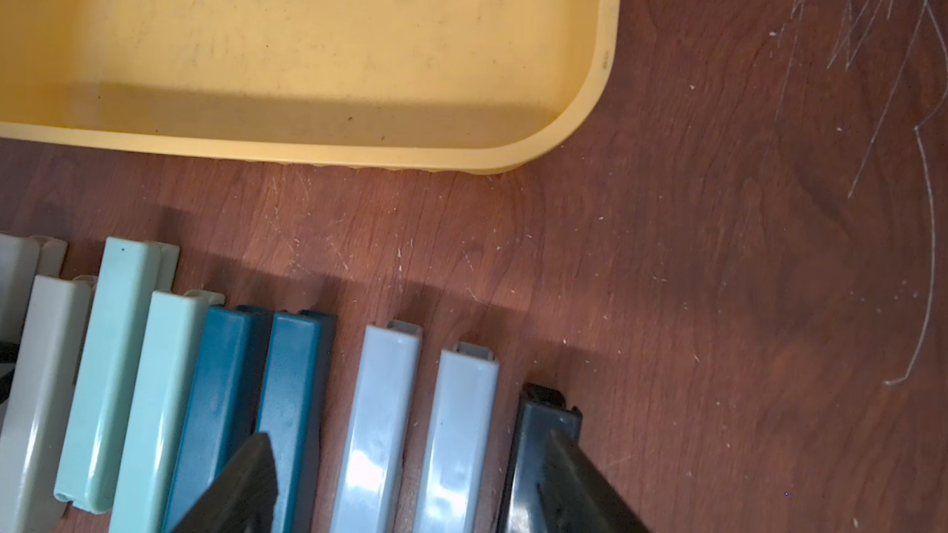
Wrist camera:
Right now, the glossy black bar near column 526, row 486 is 4.4 in from the gripper tips.
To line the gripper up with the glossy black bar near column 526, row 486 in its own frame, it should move 1.8 in to the right and 3.5 in down.
